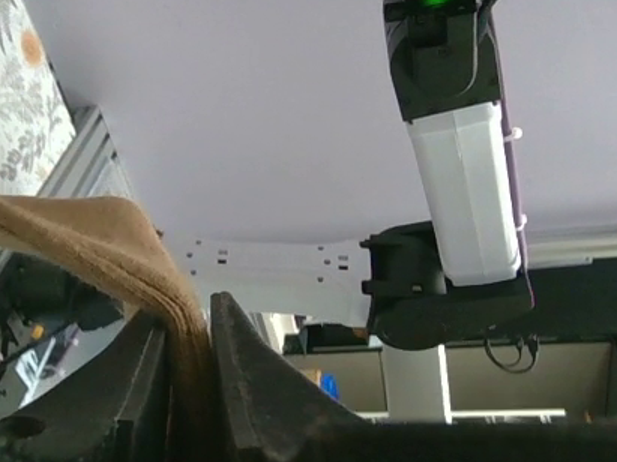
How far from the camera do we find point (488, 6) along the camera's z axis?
362 mm

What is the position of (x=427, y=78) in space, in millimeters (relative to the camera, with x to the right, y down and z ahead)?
(66, -87, 382)

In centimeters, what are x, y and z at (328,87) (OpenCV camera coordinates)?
(2.1, -18.1, 82.2)

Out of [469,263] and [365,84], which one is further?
[365,84]

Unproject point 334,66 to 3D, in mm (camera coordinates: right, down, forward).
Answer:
(28, -203, 804)

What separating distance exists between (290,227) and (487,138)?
56.3 centimetres

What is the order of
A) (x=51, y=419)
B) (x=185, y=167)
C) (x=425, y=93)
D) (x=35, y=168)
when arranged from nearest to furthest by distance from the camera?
(x=51, y=419) < (x=425, y=93) < (x=35, y=168) < (x=185, y=167)

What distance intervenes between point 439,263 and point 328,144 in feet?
1.195

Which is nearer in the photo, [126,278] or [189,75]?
[126,278]

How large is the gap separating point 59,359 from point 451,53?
0.515 m

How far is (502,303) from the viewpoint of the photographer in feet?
1.721

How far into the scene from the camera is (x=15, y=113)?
0.636 meters

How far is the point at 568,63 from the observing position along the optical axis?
774mm

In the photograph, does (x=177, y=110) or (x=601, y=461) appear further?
(x=177, y=110)

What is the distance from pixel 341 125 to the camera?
85.8cm

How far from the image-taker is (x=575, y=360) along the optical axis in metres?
4.752

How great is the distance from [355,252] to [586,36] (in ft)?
1.286

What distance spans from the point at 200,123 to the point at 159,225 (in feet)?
0.641

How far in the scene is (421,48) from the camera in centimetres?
36.9

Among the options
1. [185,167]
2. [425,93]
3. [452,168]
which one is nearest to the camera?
[425,93]

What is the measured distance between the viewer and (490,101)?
1.320ft

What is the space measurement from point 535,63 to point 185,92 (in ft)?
1.367

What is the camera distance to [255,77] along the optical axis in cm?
81.3
